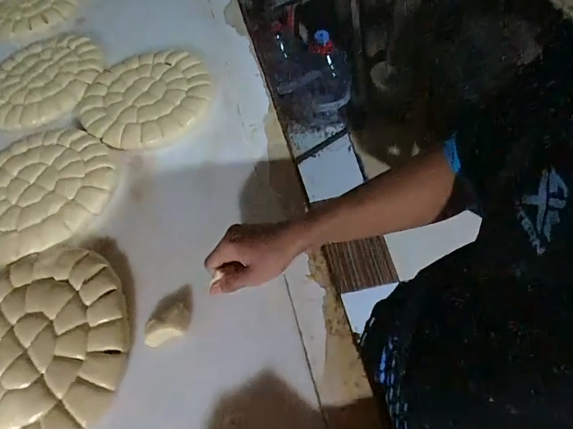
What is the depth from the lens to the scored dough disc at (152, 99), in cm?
78.8
